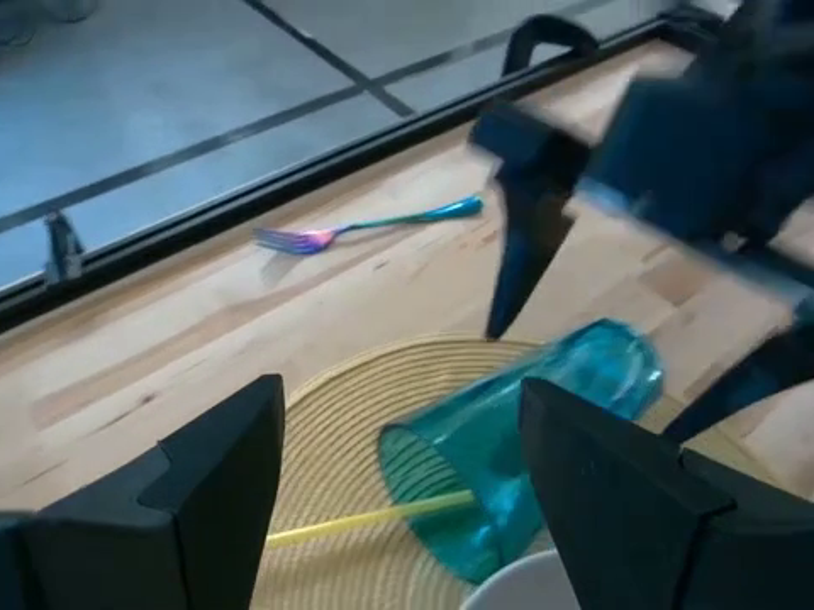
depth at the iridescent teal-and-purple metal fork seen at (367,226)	48.1 centimetres
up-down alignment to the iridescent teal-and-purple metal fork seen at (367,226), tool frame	down: 4.0 centimetres
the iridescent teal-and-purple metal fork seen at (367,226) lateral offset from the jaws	left: 0.7 centimetres
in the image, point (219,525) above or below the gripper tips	below
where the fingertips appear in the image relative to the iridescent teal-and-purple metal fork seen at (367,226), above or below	below
